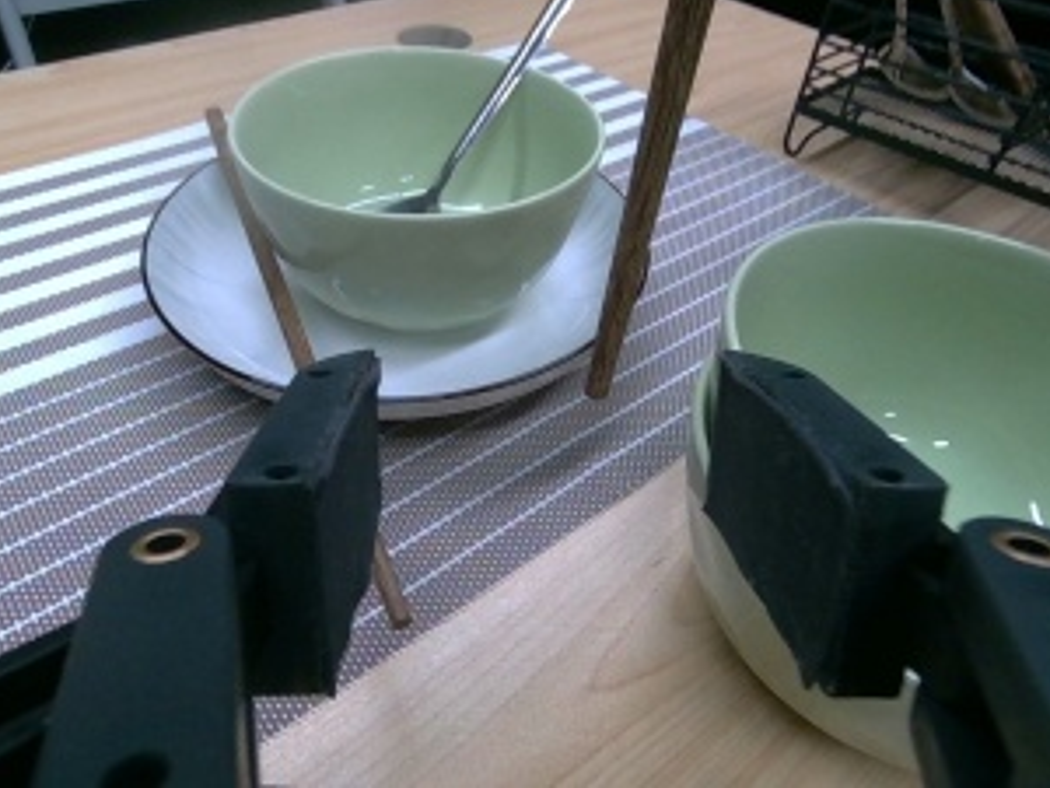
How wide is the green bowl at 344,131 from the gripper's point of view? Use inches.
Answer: About 3.9 inches across.
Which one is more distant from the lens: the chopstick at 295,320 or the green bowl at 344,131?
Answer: The green bowl, by depth.
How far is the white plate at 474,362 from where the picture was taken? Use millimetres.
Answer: Roughly 261 millimetres from the viewpoint.
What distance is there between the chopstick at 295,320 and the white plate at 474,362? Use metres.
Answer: It's about 0.064 metres.
